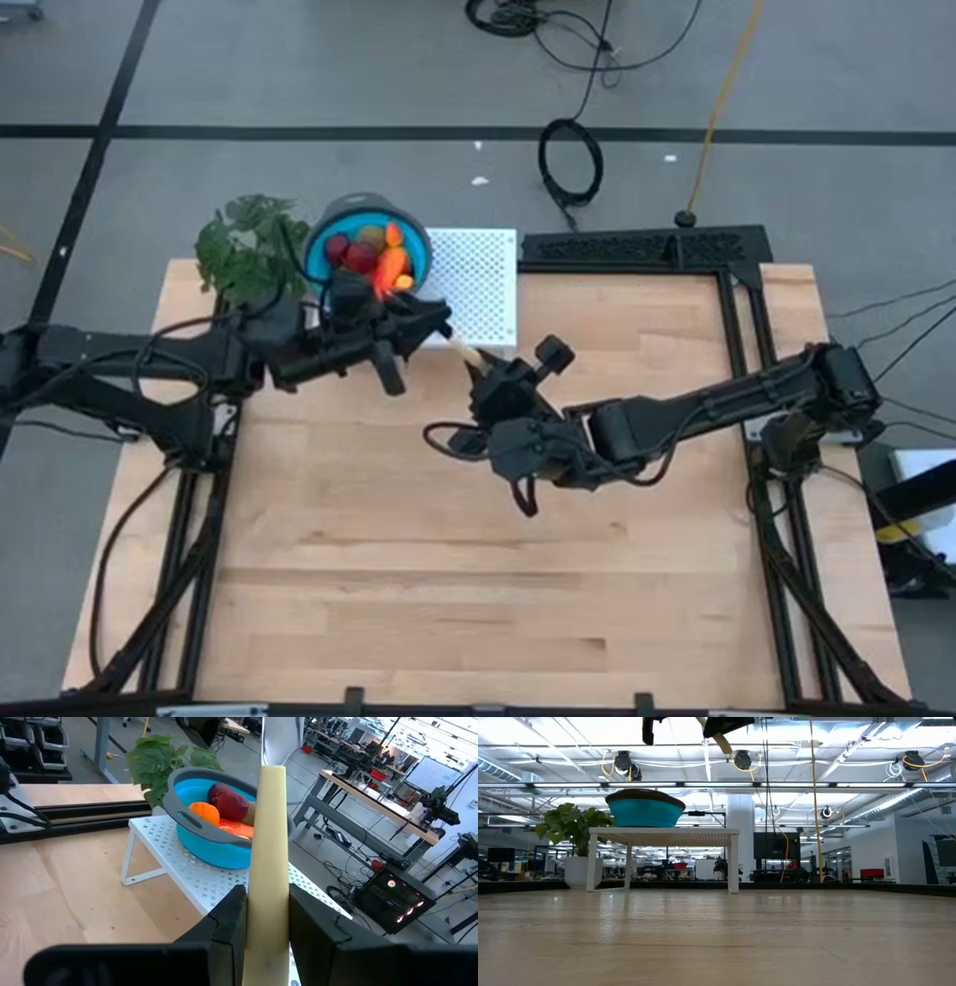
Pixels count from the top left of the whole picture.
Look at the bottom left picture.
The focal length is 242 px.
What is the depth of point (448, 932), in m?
2.52
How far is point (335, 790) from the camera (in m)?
2.91
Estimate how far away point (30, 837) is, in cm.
41.3
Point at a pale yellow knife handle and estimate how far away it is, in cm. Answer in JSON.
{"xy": [268, 858], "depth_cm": 9.4}
